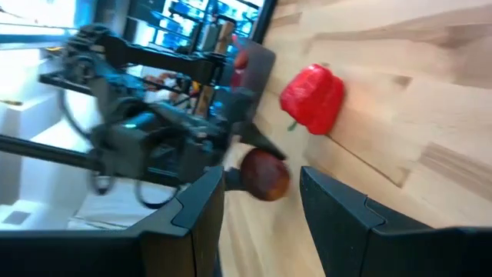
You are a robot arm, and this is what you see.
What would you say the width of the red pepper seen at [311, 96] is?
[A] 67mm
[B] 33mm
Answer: A
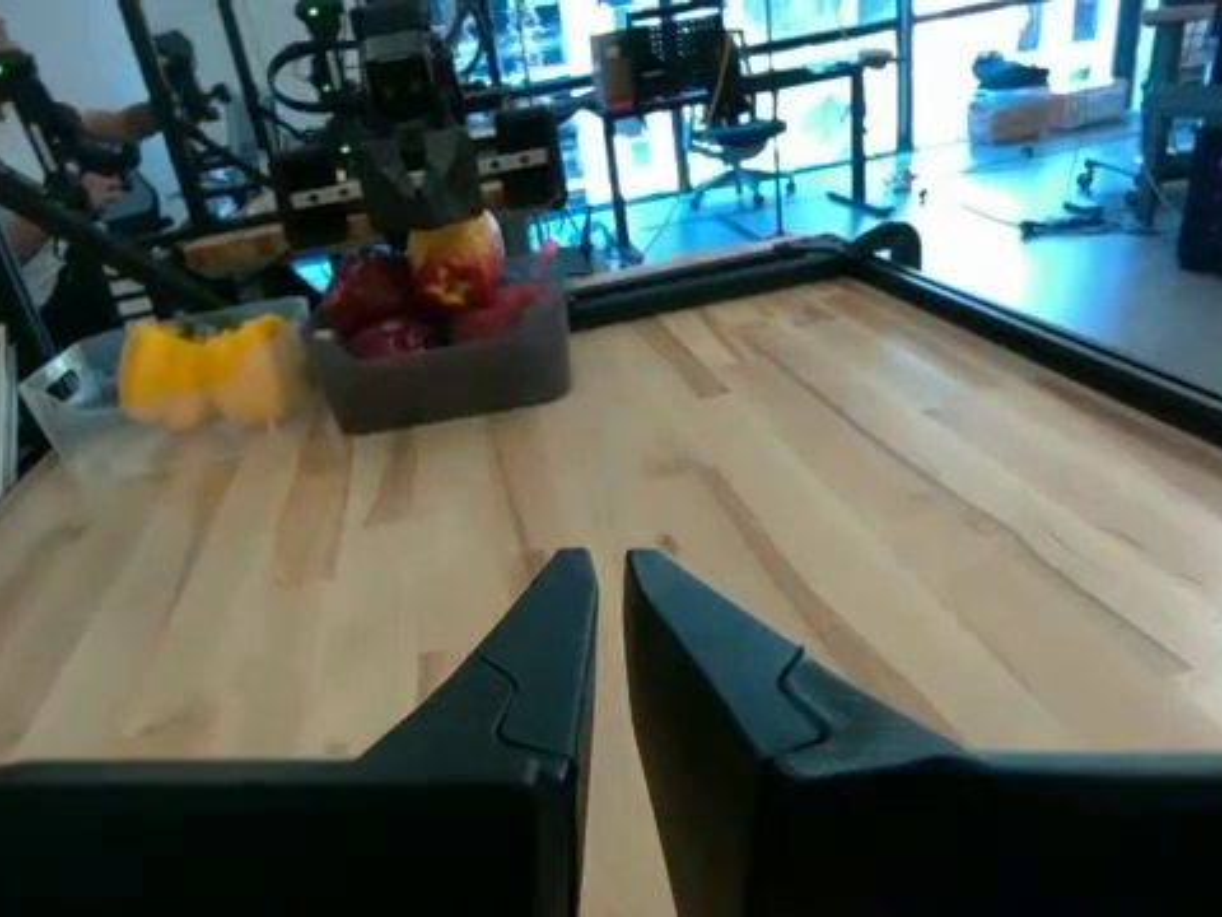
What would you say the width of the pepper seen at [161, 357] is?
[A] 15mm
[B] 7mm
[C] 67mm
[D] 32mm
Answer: C
